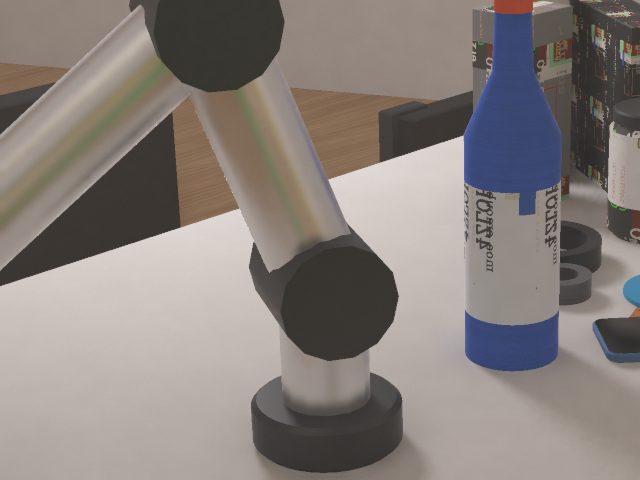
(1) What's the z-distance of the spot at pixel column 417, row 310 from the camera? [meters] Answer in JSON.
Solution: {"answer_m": 1.38}
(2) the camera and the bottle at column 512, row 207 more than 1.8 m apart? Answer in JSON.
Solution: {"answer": false}
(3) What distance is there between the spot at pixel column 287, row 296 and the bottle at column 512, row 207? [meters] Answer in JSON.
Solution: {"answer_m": 0.23}
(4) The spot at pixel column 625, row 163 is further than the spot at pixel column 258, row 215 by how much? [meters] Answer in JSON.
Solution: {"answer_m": 0.43}
